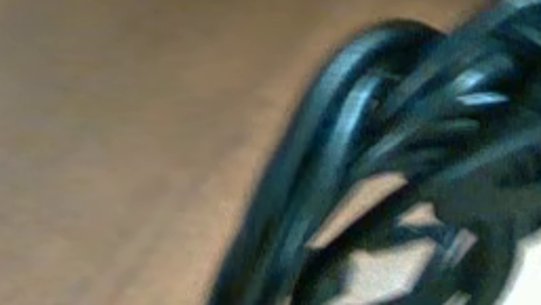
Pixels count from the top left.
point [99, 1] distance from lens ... 671 millimeters
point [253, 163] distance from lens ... 562 millimeters
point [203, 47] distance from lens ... 650 millimeters
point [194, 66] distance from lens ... 629 millimeters
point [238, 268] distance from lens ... 134 millimeters
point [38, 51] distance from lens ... 605 millimeters
